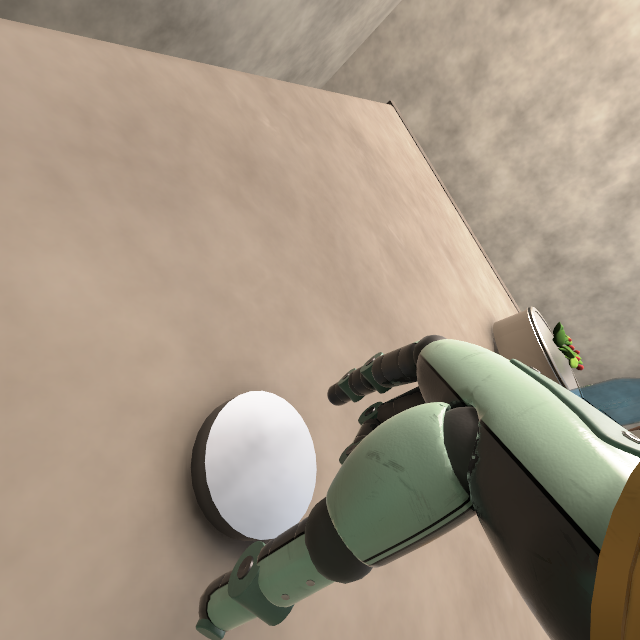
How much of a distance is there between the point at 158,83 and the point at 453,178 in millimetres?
2720

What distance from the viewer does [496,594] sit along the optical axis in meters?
0.295

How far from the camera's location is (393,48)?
7.751 feet

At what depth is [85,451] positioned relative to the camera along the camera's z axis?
0.129 meters

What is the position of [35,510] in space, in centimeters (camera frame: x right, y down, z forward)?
(-9.2, 6.2, 11.3)

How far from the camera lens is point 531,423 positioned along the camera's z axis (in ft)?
0.202

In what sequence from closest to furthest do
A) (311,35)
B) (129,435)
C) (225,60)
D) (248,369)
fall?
(129,435) < (248,369) < (225,60) < (311,35)

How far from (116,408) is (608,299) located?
3.249 meters

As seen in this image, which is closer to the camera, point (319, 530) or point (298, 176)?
point (319, 530)

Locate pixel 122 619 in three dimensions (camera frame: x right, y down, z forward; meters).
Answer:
(-0.067, 0.101, 0.117)

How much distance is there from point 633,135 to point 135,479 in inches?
118.82

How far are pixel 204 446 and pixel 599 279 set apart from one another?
3146 mm

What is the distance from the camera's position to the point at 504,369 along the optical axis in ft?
0.265

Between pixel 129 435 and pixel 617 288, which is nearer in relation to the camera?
pixel 129 435

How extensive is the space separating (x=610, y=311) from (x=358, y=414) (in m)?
3.134

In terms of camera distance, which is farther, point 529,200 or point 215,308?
point 529,200

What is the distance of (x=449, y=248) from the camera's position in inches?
27.78

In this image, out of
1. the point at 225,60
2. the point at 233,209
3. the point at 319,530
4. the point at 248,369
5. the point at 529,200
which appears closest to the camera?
the point at 319,530

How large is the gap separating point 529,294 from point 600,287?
0.443 meters

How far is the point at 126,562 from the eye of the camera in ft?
0.407

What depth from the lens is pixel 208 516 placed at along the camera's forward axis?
149 millimetres

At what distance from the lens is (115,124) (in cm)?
20.3

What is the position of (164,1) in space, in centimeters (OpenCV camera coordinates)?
(-38.0, -77.8, 84.9)
